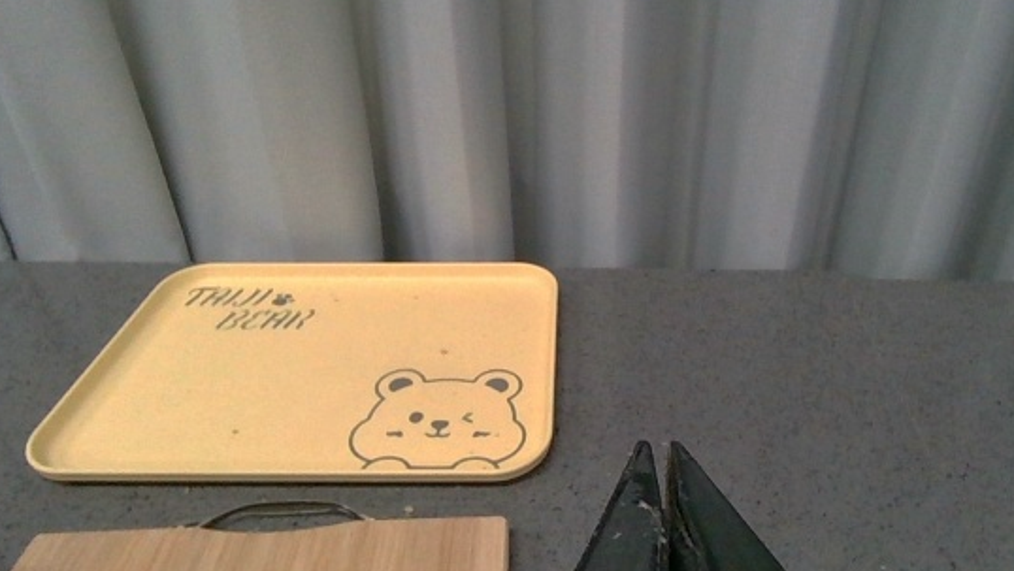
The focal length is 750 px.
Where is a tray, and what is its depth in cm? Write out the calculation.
Position in the image: (251, 370)
Opposite edges: (85, 372), (553, 372)
Size in pixels = 553 − 85 = 468 px
Physical size ≈ 31.0 cm
Distance = focal length × physical size / size in pixels = 750 × 31.0 / 468 = 49.7 cm
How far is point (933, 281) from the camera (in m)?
0.62
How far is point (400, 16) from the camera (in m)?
0.53
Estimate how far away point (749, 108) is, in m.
0.58
